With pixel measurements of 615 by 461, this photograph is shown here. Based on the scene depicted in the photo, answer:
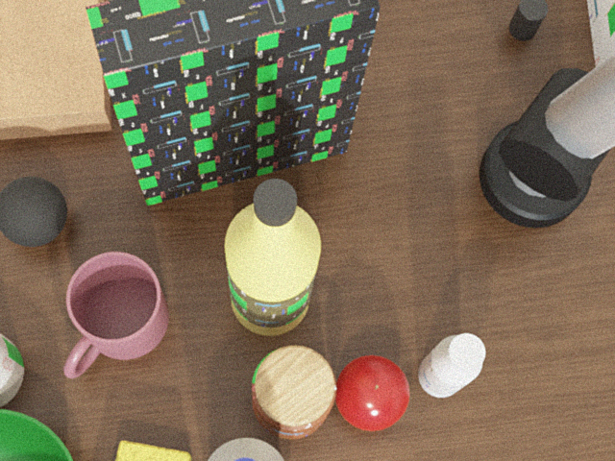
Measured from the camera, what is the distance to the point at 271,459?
0.793 metres

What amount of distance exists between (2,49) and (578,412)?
0.656 meters

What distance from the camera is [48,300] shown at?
976mm

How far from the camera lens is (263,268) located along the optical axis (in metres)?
0.777

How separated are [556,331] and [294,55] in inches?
15.81

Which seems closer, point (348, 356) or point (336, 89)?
point (336, 89)

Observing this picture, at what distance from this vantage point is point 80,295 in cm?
93.2

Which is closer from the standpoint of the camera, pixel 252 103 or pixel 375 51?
pixel 252 103

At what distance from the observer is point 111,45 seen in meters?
0.728

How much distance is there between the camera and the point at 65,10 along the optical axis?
3.308 feet

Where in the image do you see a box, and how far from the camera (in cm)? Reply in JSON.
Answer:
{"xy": [231, 84], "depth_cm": 80.0}

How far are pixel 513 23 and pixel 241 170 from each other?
0.328 meters

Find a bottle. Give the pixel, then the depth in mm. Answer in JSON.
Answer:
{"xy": [272, 260], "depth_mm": 769}

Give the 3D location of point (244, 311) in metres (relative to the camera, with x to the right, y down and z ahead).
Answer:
(-0.056, 0.072, 0.908)

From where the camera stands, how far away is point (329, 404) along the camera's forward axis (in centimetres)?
85.4

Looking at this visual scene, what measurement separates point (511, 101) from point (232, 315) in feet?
1.199

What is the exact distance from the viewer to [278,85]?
32.60 inches

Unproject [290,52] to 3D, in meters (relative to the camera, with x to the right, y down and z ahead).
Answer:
(-0.013, -0.136, 0.776)

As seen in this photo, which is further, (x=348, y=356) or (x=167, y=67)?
(x=348, y=356)
